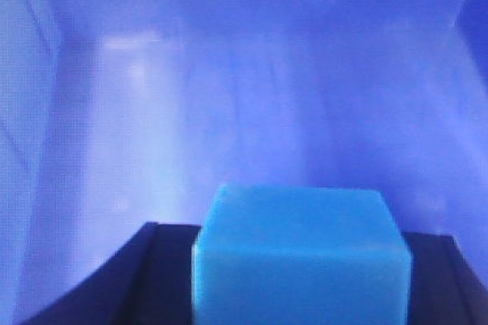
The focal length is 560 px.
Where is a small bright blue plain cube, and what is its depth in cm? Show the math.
Location: (303, 269)
Opposite edges: (195, 310), (406, 315)
Size in pixels = √((406 − 195)² + (315 − 310)²) = 211 px
Real size ≈ 3.2 cm
Distance from the camera = focal length × real size / size in pixels = 560 × 3.2 / 211 = 8.5 cm
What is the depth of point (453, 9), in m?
0.428
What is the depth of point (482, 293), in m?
0.092
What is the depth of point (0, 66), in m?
0.315
